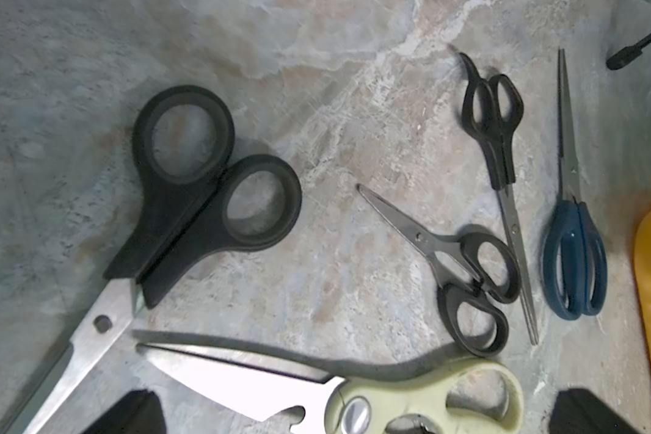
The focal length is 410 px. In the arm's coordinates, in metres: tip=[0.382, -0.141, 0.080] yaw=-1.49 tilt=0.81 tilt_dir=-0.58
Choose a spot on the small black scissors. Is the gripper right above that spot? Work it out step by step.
Small black scissors: at (460, 293)
Going straight down, the gripper lands at: (252, 344)
Error right in the picture ≈ 0.107 m
Error up in the picture ≈ 0.010 m
Picture right, in the arm's axes = (cos(yaw), sin(yaw)) = (cos(-1.49), sin(-1.49)) = (0.081, -0.997)
Picture up, in the arm's axes = (-sin(yaw), cos(yaw)) = (0.997, 0.081)
Move = error right · picture right + error up · picture up = 0.107 · (0.081, -0.997) + 0.010 · (0.997, 0.081) = (0.019, -0.106) m
Goal = tip + move = (0.382, -0.141) + (0.019, -0.106) = (0.401, -0.247) m
Length of the move = √(0.019² + (-0.106)²) = 0.108 m
Lined up (within 0.02 m)? 0.108 ≥ 0.02, so no
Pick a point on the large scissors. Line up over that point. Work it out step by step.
Large scissors: at (184, 229)
Going straight down, the gripper lands at: (252, 344)
Error right in the picture ≈ -0.028 m
Error up in the picture ≈ 0.040 m
Picture right, in the arm's axes = (cos(yaw), sin(yaw)) = (cos(-1.49), sin(-1.49)) = (0.081, -0.997)
Picture up, in the arm's axes = (-sin(yaw), cos(yaw)) = (0.997, 0.081)
Move = error right · picture right + error up · picture up = -0.028 · (0.081, -0.997) + 0.040 · (0.997, 0.081) = (0.038, 0.031) m
Goal = tip + move = (0.382, -0.141) + (0.038, 0.031) = (0.420, -0.110) m
Length of the move = √(0.038² + 0.031²) = 0.049 m
Lined up to begin with (within 0.02 m)? 0.049 ≥ 0.02, so no
